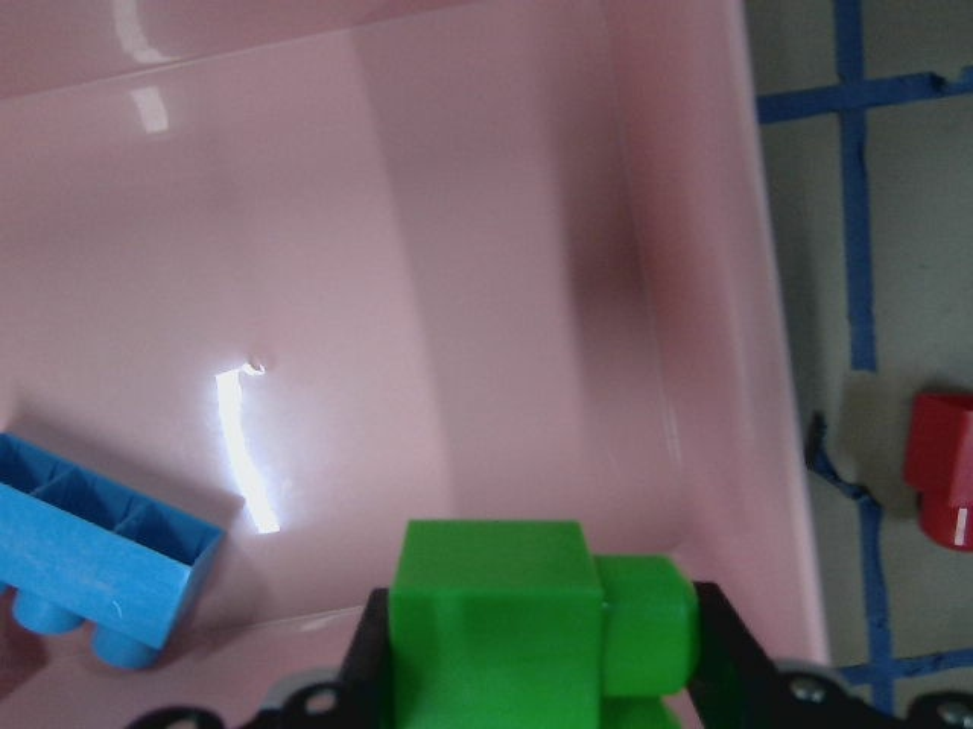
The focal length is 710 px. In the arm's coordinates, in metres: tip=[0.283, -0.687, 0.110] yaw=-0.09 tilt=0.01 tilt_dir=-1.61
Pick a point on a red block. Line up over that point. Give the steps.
Red block: pixel (940, 433)
Spot straight below the gripper: (541, 618)
Error right in the image: about 0.152 m
Error up in the image: about 0.018 m
Image right, in the arm's axes = (cos(yaw), sin(yaw)) = (cos(-0.09), sin(-0.09)) = (0.996, -0.090)
Image up, in the arm's axes = (-sin(yaw), cos(yaw)) = (0.090, 0.996)
Move = error right * image right + error up * image up = 0.152 * (0.996, -0.090) + 0.018 * (0.090, 0.996) = (0.153, 0.004) m
Target = tip + move = (0.283, -0.687) + (0.153, 0.004) = (0.436, -0.683) m
Length of the move = sqrt(0.153^2 + 0.004^2) = 0.153 m
Already lined up (within 0.02 m)? 0.153 >= 0.02, so no
